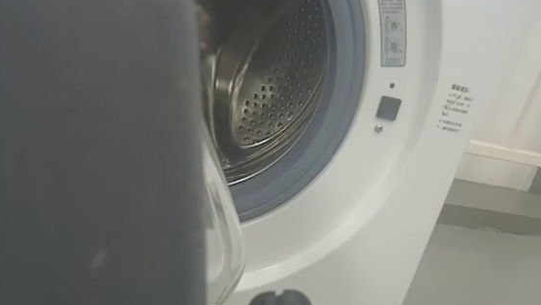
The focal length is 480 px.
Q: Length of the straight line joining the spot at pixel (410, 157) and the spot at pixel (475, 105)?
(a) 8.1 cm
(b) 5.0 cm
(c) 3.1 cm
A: a
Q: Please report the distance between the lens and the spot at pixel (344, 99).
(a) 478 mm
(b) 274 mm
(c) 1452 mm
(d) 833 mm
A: a
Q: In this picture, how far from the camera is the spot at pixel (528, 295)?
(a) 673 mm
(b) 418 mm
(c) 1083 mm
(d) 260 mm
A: c
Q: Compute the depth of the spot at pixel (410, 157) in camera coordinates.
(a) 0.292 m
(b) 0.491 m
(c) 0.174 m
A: b
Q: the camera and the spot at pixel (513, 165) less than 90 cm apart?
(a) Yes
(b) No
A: b
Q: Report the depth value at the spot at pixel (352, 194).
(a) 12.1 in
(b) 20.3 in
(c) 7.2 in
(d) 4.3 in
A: b
